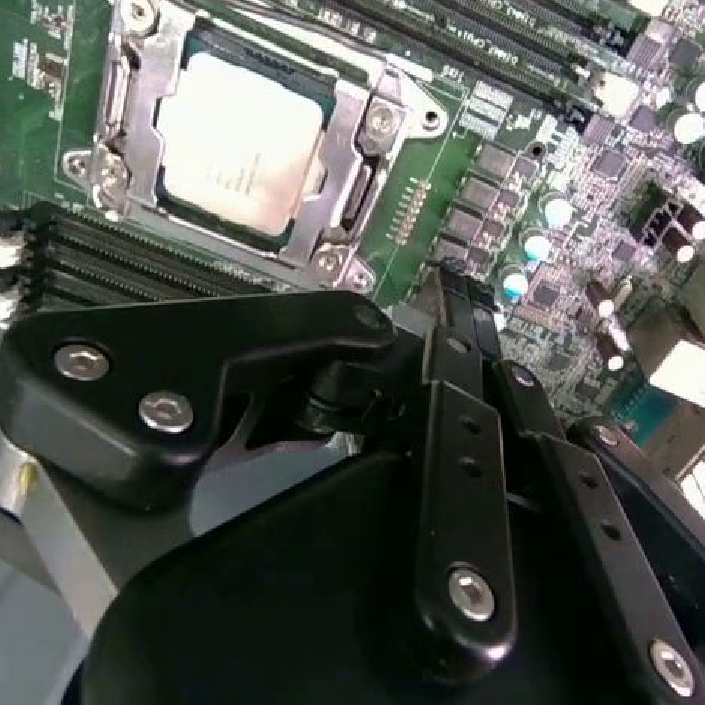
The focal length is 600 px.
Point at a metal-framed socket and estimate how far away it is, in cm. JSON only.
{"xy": [378, 122], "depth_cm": 16.7}
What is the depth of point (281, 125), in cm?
16.5
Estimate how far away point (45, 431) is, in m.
0.068
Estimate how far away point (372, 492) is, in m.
0.080
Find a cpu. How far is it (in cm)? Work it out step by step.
Position in the image: (243, 144)
Endpoints: (159, 109), (305, 175)
Apparent size = √((305 − 159)² + (175 − 109)²) = 160 px
Actual size ≈ 4.4 cm
Distance = focal length × actual size ÷ apparent size = 600 × 4.4 ÷ 160 = 16.5 cm
